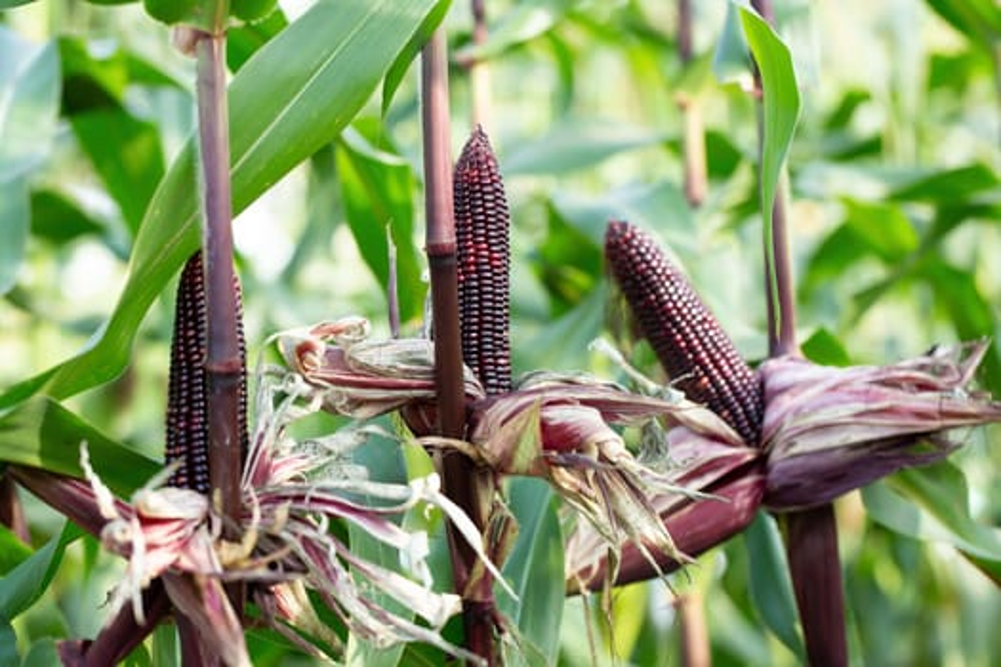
Input: How far is the dark purple corn cob at (483,263) from me, looking through this camera?
A) 4.6 ft
B) 3.2 ft
Output: A
Input: Depth reading at the purple stalk at (220,294)?
A) 4.2 ft
B) 18.9 ft
C) 8.9 ft
D) 2.0 ft
Output: A
Input: What's the distance from my viewpoint to the spot at (502,418)?
A) 4.4 ft
B) 2.4 ft
Output: A
Input: What's the camera depth reading for the spot at (651,538)?
A) 9.6 ft
B) 4.6 ft
Output: B
Input: How far does the camera sit from the spot at (241,475)?
A) 4.3 ft
B) 2.0 ft
C) 19.0 ft
D) 9.0 ft
Output: A
Input: camera to the spot at (229,376) distance pls
A) 4.2 ft
B) 8.1 ft
Output: A
Input: Distance from the dark purple corn cob at (483,263) to the purple stalk at (220,294)?
A) 0.6 ft
B) 2.2 ft
C) 1.2 ft
Output: A
